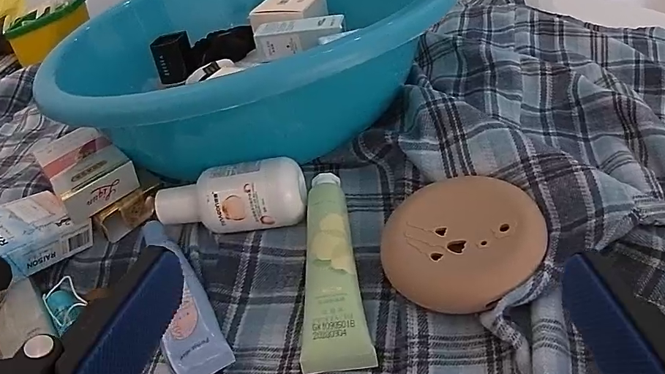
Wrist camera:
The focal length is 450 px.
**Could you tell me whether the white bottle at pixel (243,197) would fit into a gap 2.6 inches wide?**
Yes

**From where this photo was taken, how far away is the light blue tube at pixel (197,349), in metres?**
0.179 metres

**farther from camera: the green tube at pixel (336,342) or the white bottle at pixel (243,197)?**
The white bottle

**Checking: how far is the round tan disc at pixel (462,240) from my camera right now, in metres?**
0.203 metres

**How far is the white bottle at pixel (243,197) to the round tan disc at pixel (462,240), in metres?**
0.116 metres

